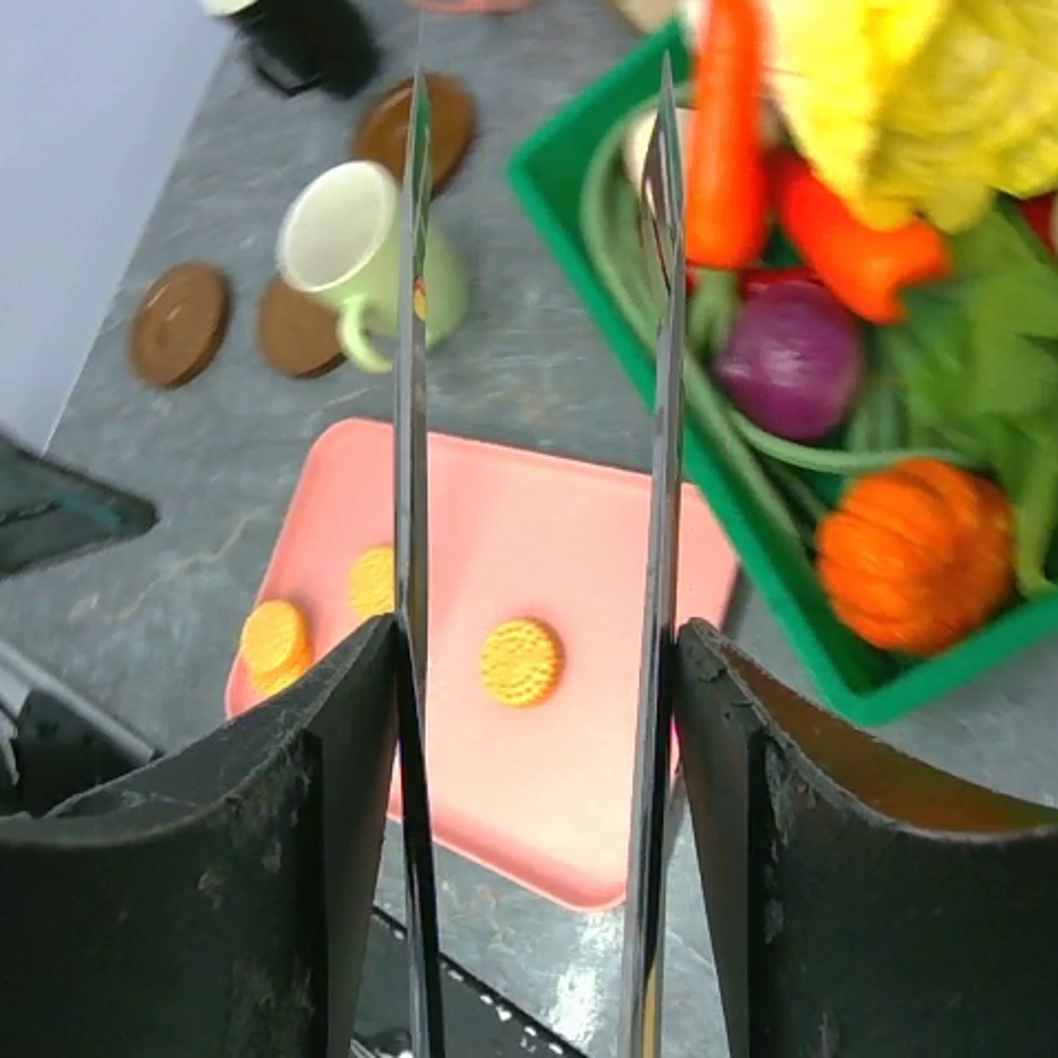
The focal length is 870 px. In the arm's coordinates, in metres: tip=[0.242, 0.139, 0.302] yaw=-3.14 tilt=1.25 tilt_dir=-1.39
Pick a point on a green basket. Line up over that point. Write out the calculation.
Green basket: pixel (926, 679)
Where the gripper would land: (834, 746)
Error right in the image ≈ 0.047 m
Error up in the image ≈ 0.018 m
Image right, in the arm's axes = (cos(yaw), sin(yaw)) = (cos(-3.14), sin(-3.14)) = (-1.000, -0.002)
Image up, in the arm's axes = (-sin(yaw), cos(yaw)) = (0.002, -1.000)
Move = error right × image right + error up × image up = 0.047 × (-1.000, -0.002) + 0.018 × (0.002, -1.000) = (-0.047, -0.018) m
New position = tip + move = (0.242, 0.139) + (-0.047, -0.018) = (0.195, 0.121) m
Length of the move = √((-0.047)² + (-0.018)²) = 0.050 m
Lined up to begin with (within 0.02 m)? 0.050 ≥ 0.02, so no
